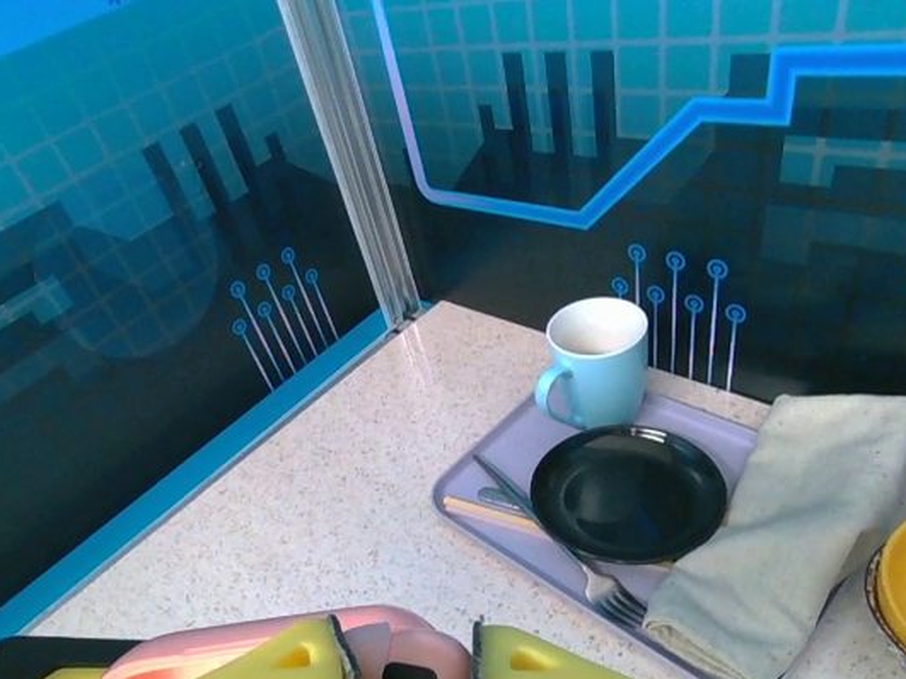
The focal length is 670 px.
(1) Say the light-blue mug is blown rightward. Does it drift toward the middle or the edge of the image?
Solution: The edge.
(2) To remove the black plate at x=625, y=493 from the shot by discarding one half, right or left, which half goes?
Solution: Right.
